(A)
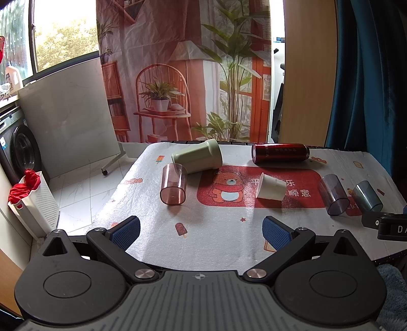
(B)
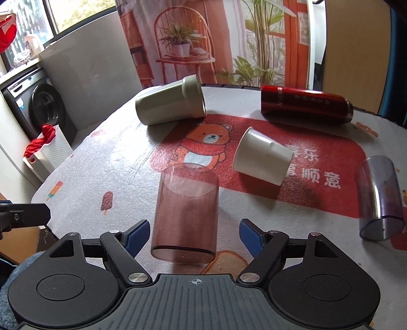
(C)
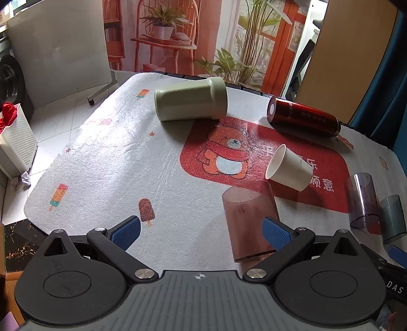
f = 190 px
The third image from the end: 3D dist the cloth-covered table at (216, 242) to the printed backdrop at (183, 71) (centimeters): 99.7
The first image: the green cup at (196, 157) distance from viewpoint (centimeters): 53.1
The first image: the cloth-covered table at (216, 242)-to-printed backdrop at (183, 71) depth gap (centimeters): 64.7
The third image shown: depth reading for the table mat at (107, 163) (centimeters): 30.7
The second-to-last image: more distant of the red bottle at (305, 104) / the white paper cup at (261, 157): red bottle
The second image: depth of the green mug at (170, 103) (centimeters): 33.8
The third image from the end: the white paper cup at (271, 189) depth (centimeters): 42.7
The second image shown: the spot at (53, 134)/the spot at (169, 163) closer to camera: spot at (169, 163)
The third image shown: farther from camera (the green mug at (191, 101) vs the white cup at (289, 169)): green mug
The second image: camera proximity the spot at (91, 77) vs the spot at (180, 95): spot at (180, 95)
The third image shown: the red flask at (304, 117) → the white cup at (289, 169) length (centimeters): 18.5
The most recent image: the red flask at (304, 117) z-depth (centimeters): 37.2
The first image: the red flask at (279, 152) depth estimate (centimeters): 56.1
